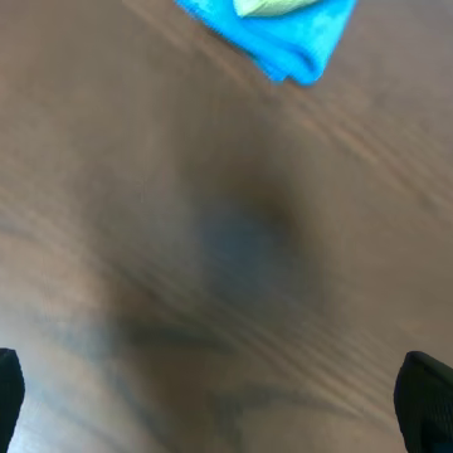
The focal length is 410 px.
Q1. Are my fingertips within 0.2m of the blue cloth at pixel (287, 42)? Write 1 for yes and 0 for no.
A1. 0

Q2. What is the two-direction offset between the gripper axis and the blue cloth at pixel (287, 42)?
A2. right: 0.062m, up: 0.062m

